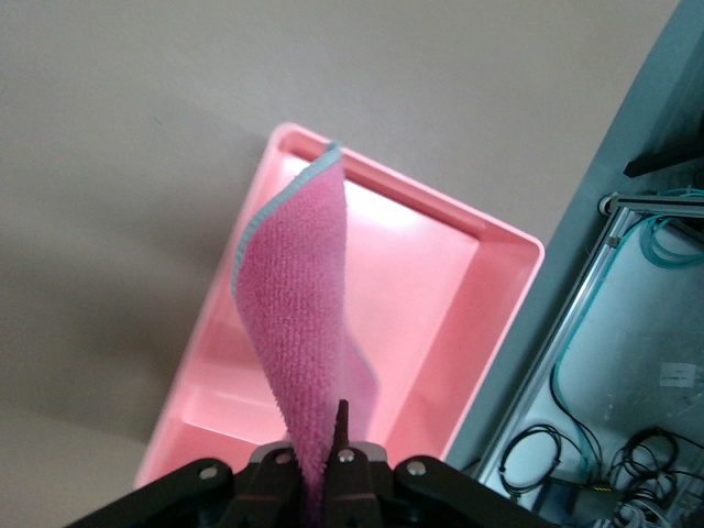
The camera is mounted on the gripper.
<question>I'd like the distance from the camera to the open bin at (462, 286). I need it in centimetres.</question>
<answer>44.9</answer>
<question>20 centimeters — is the surface at (299, 322) closer than that to the camera? (Y/N)</question>
<answer>Y</answer>
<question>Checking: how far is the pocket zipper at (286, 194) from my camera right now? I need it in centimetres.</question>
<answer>Not in view</answer>
<question>Of the raspberry-red cloth and the surface at (451, 194), which one is farther from the camera?</question>
<answer>surface at (451, 194)</answer>
